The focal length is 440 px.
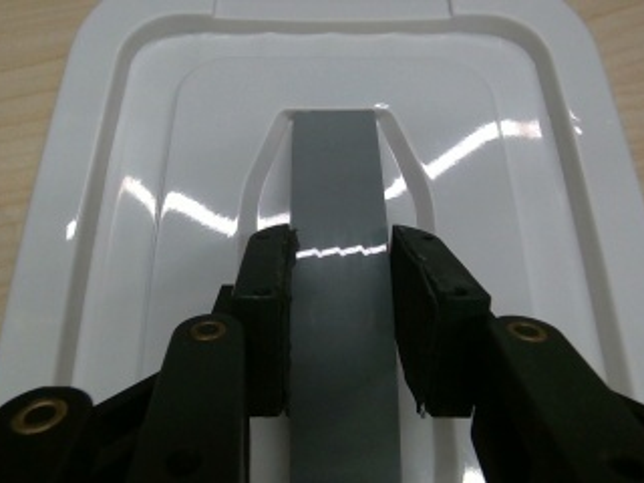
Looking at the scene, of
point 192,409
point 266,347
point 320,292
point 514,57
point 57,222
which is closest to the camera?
point 192,409

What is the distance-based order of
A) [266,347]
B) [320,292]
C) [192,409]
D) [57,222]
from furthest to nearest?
[57,222], [320,292], [266,347], [192,409]

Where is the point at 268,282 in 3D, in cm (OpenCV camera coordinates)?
(-1.0, 0.7, 7.9)

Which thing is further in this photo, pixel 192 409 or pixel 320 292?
pixel 320 292

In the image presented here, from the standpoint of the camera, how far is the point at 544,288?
127 mm

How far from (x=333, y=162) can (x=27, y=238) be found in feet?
0.292

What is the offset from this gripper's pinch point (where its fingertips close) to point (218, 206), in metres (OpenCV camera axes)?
(-0.035, -0.018, 0.012)

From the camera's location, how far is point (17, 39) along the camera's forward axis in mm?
147

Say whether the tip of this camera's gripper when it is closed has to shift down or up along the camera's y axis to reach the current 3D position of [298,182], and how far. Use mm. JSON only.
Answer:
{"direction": "up", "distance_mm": 23}

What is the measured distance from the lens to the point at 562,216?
13.3 centimetres

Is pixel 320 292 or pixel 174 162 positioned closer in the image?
pixel 320 292

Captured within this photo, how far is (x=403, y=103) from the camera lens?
14.4cm

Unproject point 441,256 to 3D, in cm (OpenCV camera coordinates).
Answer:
(2.4, 0.3, 8.9)

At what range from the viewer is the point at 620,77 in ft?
0.495

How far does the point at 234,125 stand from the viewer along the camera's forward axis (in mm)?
134

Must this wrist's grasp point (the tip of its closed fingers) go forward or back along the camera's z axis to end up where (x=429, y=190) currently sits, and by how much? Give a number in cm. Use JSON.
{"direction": "forward", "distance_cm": 2.1}

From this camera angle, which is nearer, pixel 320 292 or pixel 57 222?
pixel 320 292

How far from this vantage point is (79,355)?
0.116 metres

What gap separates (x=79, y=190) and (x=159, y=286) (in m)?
0.039

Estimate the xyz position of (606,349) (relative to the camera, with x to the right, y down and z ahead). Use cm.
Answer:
(7.9, 3.0, 12.3)

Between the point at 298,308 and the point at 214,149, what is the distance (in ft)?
0.214

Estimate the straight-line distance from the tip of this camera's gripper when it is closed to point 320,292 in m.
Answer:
0.017

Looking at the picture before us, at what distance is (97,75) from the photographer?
139 millimetres

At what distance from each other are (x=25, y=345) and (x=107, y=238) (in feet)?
0.117

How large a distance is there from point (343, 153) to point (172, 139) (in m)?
0.057

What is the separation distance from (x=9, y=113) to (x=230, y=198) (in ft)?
0.271

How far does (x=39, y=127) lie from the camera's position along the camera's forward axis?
0.136m
